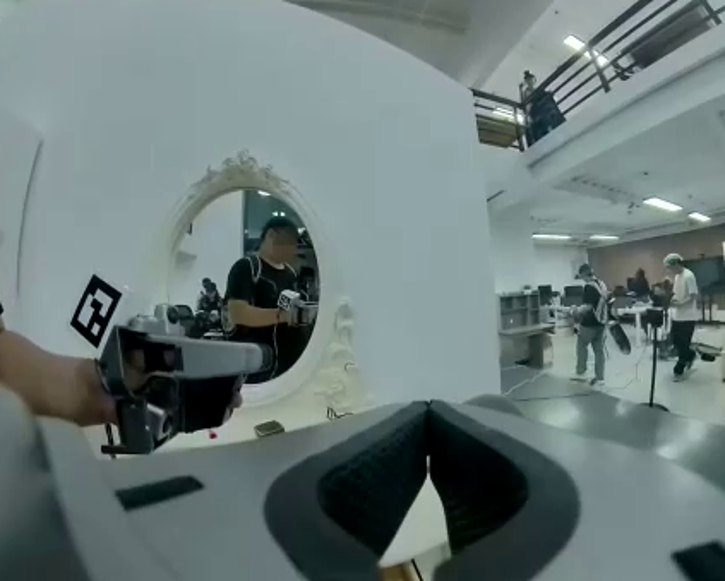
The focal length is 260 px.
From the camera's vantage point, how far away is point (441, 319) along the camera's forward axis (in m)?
0.807

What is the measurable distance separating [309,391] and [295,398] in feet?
0.142

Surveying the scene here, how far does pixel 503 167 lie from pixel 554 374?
2.876 metres

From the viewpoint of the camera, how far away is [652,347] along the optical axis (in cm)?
272.9

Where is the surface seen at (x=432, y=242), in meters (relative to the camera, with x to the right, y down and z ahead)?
(0.224, -0.157, 0.809)

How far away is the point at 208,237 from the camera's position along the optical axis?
2.438 feet

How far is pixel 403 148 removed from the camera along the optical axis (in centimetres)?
80.0

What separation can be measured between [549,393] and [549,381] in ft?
1.400

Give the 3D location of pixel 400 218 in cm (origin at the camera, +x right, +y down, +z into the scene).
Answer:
(11.3, -22.7, 79.0)

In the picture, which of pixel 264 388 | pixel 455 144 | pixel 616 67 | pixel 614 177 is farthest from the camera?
pixel 614 177

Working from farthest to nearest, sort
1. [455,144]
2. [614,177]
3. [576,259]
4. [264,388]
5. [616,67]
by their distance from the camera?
1. [576,259]
2. [614,177]
3. [616,67]
4. [455,144]
5. [264,388]

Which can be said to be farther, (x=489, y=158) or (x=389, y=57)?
(x=489, y=158)

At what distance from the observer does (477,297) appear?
2.738 feet

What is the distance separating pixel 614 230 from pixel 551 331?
314.3cm

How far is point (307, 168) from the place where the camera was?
74.1cm

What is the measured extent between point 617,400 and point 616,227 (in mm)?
4365

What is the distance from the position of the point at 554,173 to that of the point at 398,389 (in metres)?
2.869

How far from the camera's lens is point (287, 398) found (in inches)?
28.29

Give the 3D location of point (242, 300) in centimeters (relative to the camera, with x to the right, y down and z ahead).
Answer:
(-35.7, 3.2, 77.4)

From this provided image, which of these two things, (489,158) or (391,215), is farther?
(489,158)

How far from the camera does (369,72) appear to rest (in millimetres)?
789

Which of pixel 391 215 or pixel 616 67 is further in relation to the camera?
pixel 616 67

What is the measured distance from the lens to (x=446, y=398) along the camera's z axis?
80.4cm
